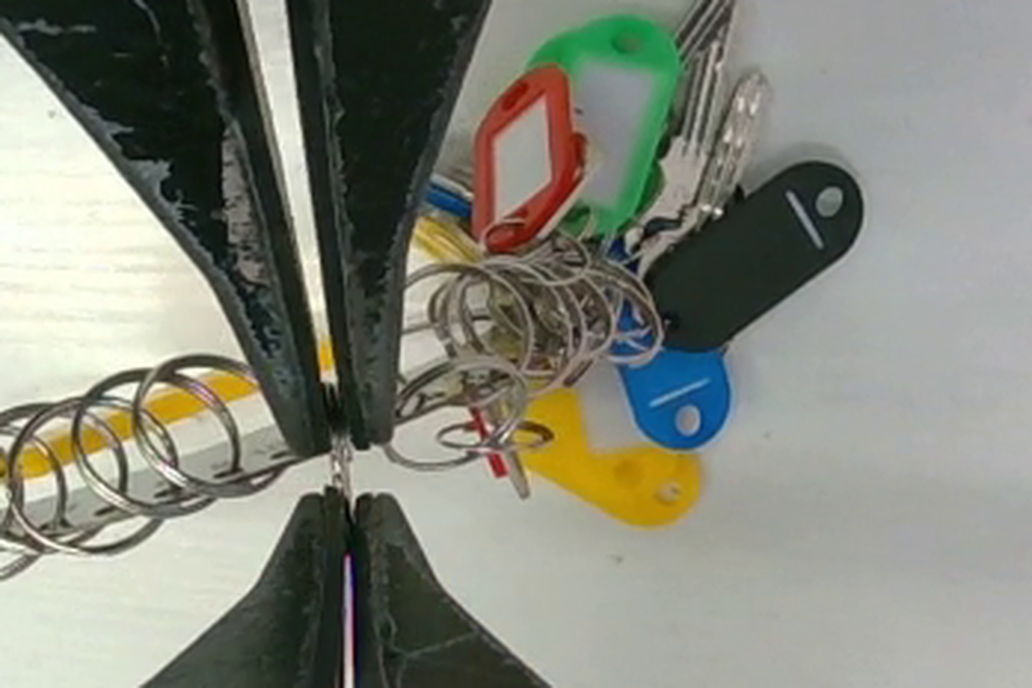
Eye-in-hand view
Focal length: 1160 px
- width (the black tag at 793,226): 2 cm
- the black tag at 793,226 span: 4 cm
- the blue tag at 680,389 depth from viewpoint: 24 cm
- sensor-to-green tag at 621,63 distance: 21 cm
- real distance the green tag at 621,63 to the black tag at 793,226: 5 cm
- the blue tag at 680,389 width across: 2 cm
